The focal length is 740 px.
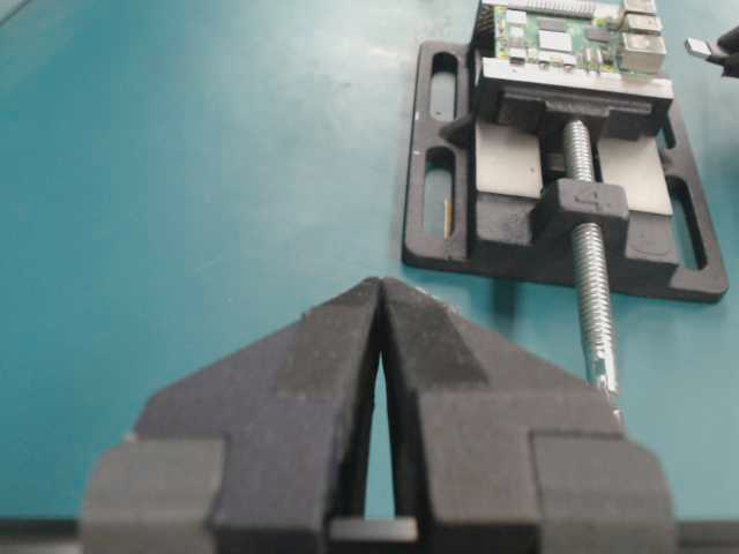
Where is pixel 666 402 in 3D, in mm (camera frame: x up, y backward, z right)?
(-59, -333, 141)

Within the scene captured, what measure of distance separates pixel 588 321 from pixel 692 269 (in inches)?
4.64

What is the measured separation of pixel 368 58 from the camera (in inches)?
19.20

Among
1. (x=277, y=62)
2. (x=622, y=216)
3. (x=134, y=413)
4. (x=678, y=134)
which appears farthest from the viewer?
(x=277, y=62)

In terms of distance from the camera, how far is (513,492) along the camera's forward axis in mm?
68

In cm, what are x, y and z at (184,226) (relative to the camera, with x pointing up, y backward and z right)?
(2.4, -37.8, -8.9)

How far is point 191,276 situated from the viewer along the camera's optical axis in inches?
14.09

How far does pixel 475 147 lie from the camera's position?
39.5cm

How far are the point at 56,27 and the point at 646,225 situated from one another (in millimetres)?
390

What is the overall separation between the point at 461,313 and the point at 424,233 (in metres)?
0.05

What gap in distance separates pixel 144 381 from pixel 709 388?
25.7 centimetres

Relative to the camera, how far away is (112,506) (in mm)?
68

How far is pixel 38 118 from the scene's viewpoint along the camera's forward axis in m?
0.42

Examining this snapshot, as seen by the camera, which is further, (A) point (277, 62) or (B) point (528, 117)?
(A) point (277, 62)

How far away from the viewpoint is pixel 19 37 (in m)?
0.47

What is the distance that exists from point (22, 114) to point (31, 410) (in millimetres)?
200

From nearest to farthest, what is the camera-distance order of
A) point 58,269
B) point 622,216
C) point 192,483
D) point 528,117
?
point 192,483 → point 622,216 → point 58,269 → point 528,117

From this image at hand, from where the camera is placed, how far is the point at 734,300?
0.38m

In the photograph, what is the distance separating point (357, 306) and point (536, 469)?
5.6 centimetres

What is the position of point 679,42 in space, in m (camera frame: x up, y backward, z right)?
(0.168, -0.532, 0.235)

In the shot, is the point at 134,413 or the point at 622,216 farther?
the point at 622,216

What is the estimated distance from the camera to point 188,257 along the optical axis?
365 millimetres

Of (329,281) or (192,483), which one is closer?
(192,483)
